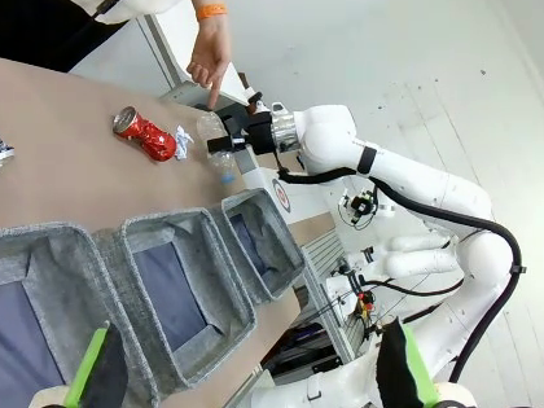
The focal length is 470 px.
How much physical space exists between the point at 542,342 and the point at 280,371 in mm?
2232

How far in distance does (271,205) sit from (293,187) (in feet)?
4.489

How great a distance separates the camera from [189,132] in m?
1.064

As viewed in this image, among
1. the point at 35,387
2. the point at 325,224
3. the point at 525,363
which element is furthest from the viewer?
the point at 525,363

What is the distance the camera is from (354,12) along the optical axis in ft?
11.256

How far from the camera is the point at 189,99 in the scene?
145.4 centimetres

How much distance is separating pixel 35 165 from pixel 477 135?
346.2 cm

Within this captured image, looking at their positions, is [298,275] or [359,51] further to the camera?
[359,51]

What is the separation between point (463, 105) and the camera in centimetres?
343.5

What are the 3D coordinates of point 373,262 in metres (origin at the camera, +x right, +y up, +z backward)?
(0.500, -0.282, -2.255)

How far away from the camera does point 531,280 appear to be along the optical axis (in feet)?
10.646

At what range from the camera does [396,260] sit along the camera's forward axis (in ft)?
6.966

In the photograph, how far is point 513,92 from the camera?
3.296 metres

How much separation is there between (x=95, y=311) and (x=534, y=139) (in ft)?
11.883

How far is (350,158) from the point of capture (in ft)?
3.107

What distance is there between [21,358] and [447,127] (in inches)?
140.02

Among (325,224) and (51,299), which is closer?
(51,299)

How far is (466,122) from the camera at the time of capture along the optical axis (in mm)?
3427

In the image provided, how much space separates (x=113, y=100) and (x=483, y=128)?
128.09 inches

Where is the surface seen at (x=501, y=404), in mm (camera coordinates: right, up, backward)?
(1911, -1607, -3282)

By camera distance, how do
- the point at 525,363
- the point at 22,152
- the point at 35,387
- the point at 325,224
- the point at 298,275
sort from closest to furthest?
the point at 35,387, the point at 22,152, the point at 298,275, the point at 325,224, the point at 525,363

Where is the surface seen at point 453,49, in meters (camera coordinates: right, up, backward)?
(1.469, 1.223, -3.437)

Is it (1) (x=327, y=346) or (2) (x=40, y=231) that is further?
(1) (x=327, y=346)
